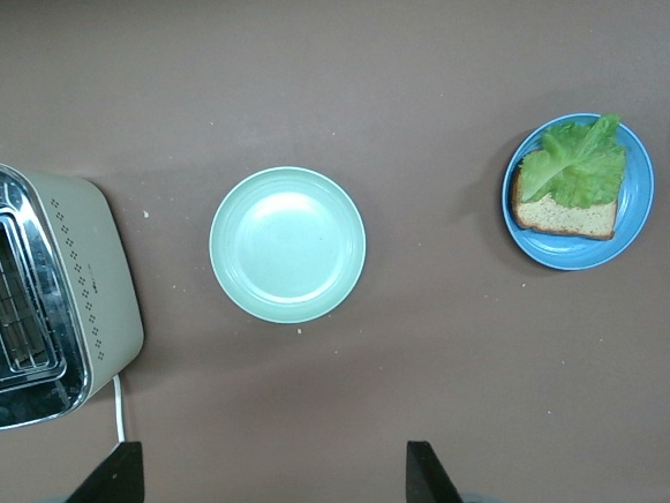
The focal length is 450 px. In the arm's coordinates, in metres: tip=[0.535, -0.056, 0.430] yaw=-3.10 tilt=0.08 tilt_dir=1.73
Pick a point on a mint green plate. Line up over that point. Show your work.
Mint green plate: at (286, 242)
Going straight down, the gripper lands at: (293, 273)
Gap right in the picture: about -0.007 m
Gap up in the picture: about 0.040 m
Picture right, in the arm's axes = (cos(yaw), sin(yaw)) = (cos(-3.10), sin(-3.10)) = (-0.999, -0.042)
Picture up, in the arm's axes = (-sin(yaw), cos(yaw)) = (0.042, -0.999)
Move = gap right * picture right + gap up * picture up = -0.007 * (-0.999, -0.042) + 0.040 * (0.042, -0.999) = (0.009, -0.040) m
Target = tip + move = (0.535, -0.056) + (0.009, -0.040) = (0.544, -0.096) m
Distance to move = sqrt(0.009^2 + (-0.040)^2) = 0.041 m
Lined up already (within 0.02 m)? 0.041 >= 0.02, so no
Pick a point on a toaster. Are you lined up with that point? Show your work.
Toaster: at (32, 237)
Going straight down, the gripper lands at: (293, 273)
Gap right in the picture: about -0.232 m
Gap up in the picture: about 0.067 m
Picture right, in the arm's axes = (cos(yaw), sin(yaw)) = (cos(-3.10), sin(-3.10)) = (-0.999, -0.042)
Picture up, in the arm's axes = (-sin(yaw), cos(yaw)) = (0.042, -0.999)
Move = gap right * picture right + gap up * picture up = -0.232 * (-0.999, -0.042) + 0.067 * (0.042, -0.999) = (0.235, -0.057) m
Target = tip + move = (0.535, -0.056) + (0.235, -0.057) = (0.770, -0.113) m
Distance to move = sqrt(0.235^2 + (-0.057)^2) = 0.242 m
Lined up (within 0.02 m)? 0.242 >= 0.02, so no
